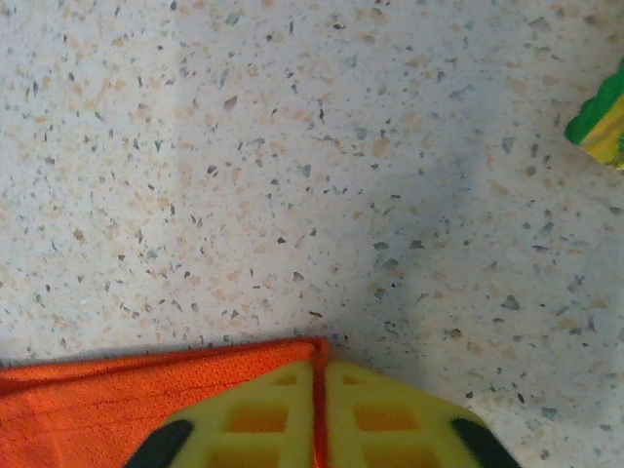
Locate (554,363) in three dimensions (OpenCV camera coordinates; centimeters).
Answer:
(5.4, 2.8, 8.5)

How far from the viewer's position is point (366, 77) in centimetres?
9.0

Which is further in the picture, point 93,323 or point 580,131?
point 93,323

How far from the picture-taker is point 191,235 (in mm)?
104

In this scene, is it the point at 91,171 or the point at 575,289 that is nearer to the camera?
the point at 575,289

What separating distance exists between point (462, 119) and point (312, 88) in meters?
0.036

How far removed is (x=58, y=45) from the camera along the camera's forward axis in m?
0.110

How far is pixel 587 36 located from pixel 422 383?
84mm

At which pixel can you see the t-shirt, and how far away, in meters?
(146,390), 0.107 meters

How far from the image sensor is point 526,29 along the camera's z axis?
0.268 feet

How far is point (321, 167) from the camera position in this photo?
0.309 ft

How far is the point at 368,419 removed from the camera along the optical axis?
2.81 inches

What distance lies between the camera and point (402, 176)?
9.0 centimetres

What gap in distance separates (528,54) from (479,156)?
0.024 metres

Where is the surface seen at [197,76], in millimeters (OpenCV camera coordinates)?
(-31, -43, 100)

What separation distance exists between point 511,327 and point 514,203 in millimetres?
28

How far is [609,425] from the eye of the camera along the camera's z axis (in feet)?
0.272
